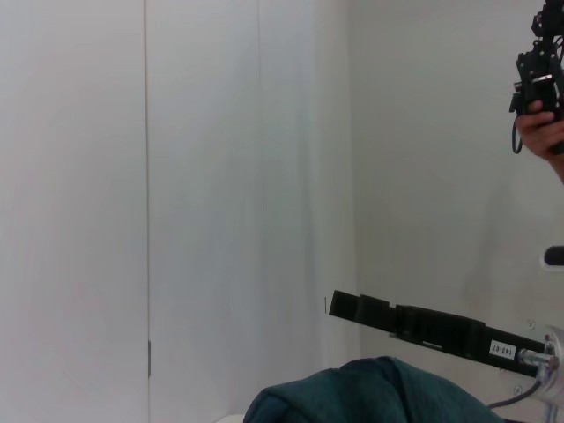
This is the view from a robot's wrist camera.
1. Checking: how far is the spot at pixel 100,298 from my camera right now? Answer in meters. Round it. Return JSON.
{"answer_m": 0.58}
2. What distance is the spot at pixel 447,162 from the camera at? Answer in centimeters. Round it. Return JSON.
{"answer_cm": 165}
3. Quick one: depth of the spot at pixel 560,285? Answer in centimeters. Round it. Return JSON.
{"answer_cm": 153}
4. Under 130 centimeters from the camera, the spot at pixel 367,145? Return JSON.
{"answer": false}
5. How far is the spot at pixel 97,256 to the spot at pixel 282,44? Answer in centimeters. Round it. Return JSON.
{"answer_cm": 73}
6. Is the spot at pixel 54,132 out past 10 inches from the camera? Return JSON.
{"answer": true}
